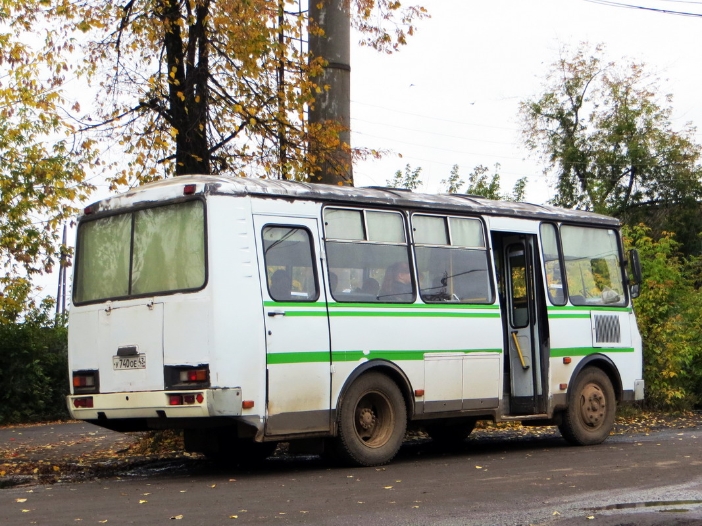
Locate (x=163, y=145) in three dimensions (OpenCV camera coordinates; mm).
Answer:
(-2544, -1593, 14273)

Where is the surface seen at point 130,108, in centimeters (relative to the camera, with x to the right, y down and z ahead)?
(-305, -213, 1455)

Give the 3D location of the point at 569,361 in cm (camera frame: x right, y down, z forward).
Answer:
(270, 122, 1298)

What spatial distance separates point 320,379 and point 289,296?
34.3 inches

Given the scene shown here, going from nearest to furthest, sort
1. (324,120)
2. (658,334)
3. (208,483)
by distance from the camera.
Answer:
(208,483) < (324,120) < (658,334)

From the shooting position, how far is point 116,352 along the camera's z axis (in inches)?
404

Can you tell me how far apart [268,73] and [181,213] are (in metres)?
5.60

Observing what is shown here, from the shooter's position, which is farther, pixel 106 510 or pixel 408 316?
pixel 408 316

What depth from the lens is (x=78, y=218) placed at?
441 inches

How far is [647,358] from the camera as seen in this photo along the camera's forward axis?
59.3 ft

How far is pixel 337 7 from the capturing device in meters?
14.2

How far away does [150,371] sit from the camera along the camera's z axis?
9906 millimetres

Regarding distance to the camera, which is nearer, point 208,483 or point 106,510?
point 106,510

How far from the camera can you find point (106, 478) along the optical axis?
10.7 meters

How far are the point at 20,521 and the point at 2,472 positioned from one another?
4.24 metres

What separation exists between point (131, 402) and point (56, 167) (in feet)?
31.4

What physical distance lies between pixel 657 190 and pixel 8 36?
1458 inches

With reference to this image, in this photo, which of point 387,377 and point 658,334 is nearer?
point 387,377

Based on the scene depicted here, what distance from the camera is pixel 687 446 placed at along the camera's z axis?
12.3 metres

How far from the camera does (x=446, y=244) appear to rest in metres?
11.8

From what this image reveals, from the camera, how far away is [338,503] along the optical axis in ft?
26.2

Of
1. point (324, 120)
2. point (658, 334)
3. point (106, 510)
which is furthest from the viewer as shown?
point (658, 334)

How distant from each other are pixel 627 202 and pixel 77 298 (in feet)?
132
